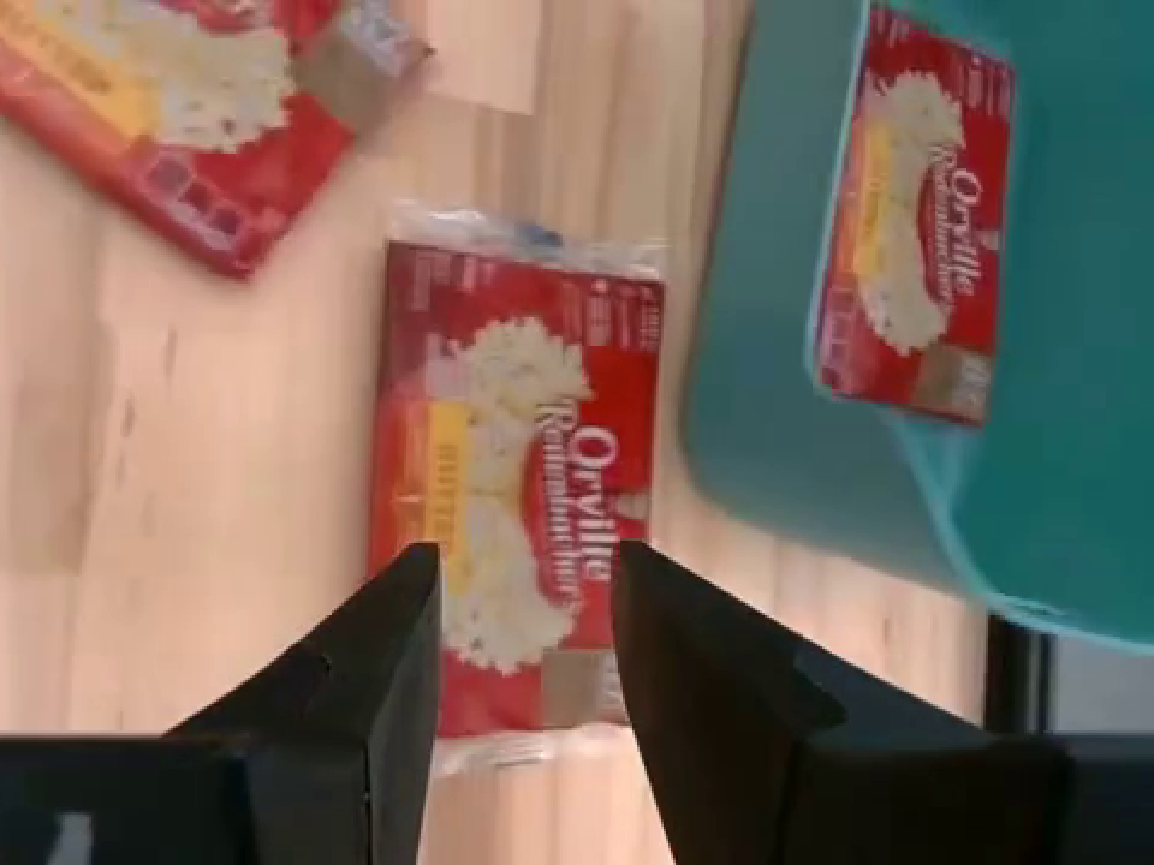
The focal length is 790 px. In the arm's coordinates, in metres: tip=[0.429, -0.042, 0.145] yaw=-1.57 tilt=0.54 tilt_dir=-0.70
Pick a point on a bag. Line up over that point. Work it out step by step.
Bag: pixel (522, 469)
Going straight down, the gripper lands at: (326, 513)
Gap right in the image ~ 0.062 m
Gap up in the image ~ 0.014 m
Image right, in the arm's axes = (cos(yaw), sin(yaw)) = (cos(-1.57), sin(-1.57)) = (0.001, -1.000)
Image up, in the arm's axes = (-sin(yaw), cos(yaw)) = (1.000, 0.001)
Move = gap right * image right + gap up * image up = 0.062 * (0.001, -1.000) + 0.014 * (1.000, 0.001) = (0.014, -0.062) m
Goal = tip + move = (0.429, -0.042) + (0.014, -0.062) = (0.443, -0.104) m
Distance to move = sqrt(0.014**2 + (-0.062)**2) = 0.064 m
Lined up before the move (within 0.02 m)? 0.064 >= 0.02, so no
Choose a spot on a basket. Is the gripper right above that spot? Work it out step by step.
Basket: pixel (1044, 361)
Going straight down, the gripper lands at: (326, 513)
Gap right in the image ~ 0.298 m
Gap up in the image ~ 0.060 m
Image right, in the arm's axes = (cos(yaw), sin(yaw)) = (cos(-1.57), sin(-1.57)) = (0.001, -1.000)
Image up, in the arm's axes = (-sin(yaw), cos(yaw)) = (1.000, 0.001)
Move = gap right * image right + gap up * image up = 0.298 * (0.001, -1.000) + 0.060 * (1.000, 0.001) = (0.060, -0.298) m
Goal = tip + move = (0.429, -0.042) + (0.060, -0.298) = (0.489, -0.340) m
Distance to move = sqrt(0.060**2 + (-0.298)**2) = 0.304 m
Lined up (within 0.02 m)? 0.304 >= 0.02, so no
